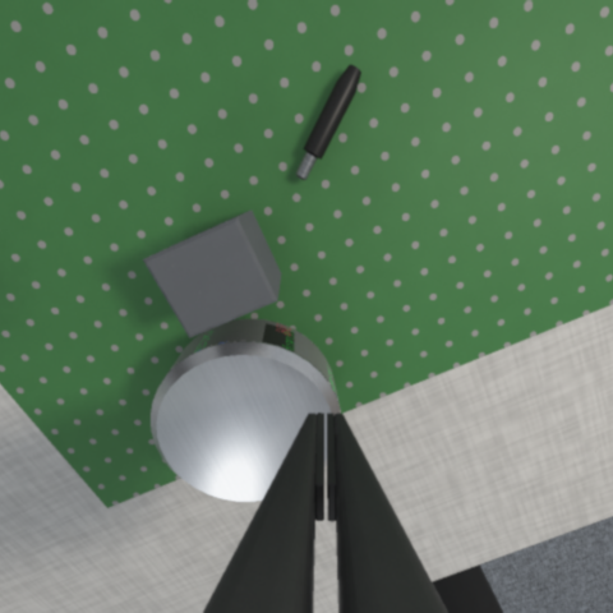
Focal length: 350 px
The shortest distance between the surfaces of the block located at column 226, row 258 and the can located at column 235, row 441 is 1.0 centimetres.
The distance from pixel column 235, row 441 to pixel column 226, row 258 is 8.4 centimetres.
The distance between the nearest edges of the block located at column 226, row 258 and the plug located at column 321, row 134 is 2.4 centimetres.
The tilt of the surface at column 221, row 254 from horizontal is 0 deg.
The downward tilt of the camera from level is 71 deg.
